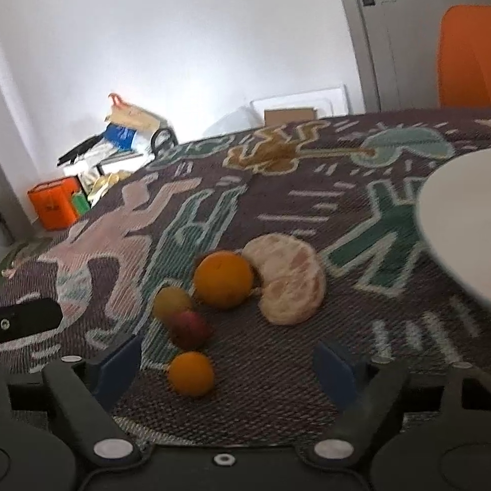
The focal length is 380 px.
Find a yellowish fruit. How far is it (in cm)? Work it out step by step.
Position in the image: (172, 302)
Endpoints: (152, 314), (186, 292)
Apparent size = √((186 - 152)² + (314 - 292)²) = 40 px
Physical size ≈ 2.7 cm
Distance = focal length · physical size / apparent size = 380 · 2.7 / 40 = 25.6 cm
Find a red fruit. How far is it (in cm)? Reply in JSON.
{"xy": [189, 328], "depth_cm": 21.8}
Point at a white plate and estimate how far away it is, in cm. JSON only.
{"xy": [461, 201], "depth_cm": 22.5}
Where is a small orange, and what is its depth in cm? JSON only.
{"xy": [192, 373], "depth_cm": 18.8}
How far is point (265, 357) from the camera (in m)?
0.204
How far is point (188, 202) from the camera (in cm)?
39.9
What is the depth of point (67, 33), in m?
1.785
